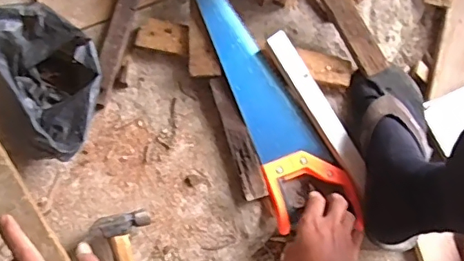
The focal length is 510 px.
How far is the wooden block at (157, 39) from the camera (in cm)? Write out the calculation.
Edges: (137, 31), (188, 42)
True span ≈ 7.7 cm
Span in pixels = sqrt((188 - 137)^2 + (42 - 31)^2) = 52 px
Distance = focal length * true span / span in pixels = 510 * 7.7 / 52 = 75.5 cm
